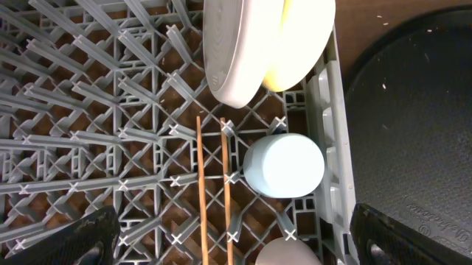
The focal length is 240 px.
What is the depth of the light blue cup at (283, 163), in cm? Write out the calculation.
Real span ≈ 5.7 cm
Opposite edges: (283, 134), (283, 197)
Span in the image = 197 - 134 = 63 px
Distance from the camera = focal length × real span / span in the image = 240 × 5.7 / 63 = 21.7 cm
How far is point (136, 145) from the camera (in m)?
0.331
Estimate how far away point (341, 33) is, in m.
0.331
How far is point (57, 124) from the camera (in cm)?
32.9
